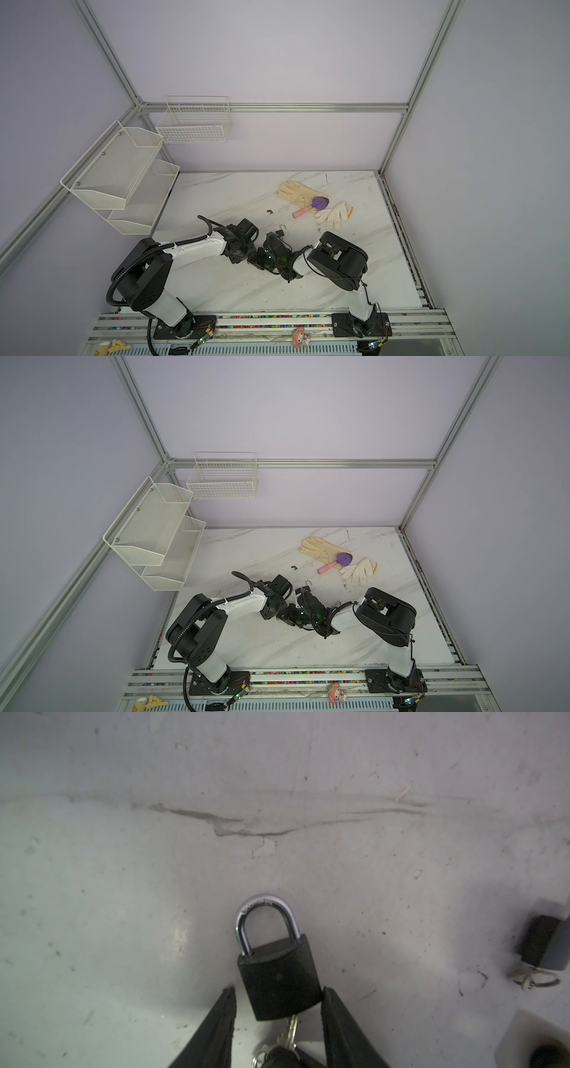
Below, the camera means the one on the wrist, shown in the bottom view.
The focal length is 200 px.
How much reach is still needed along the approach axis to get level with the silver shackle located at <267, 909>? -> 0.015m
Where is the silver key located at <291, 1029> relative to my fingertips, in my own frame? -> Right by 0.007m; down by 0.019m; back by 0.001m
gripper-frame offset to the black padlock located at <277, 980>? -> Left by 0.000m; up by 0.015m; back by 0.000m
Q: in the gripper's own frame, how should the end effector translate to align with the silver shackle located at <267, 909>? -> Left by 0.005m; up by 0.039m
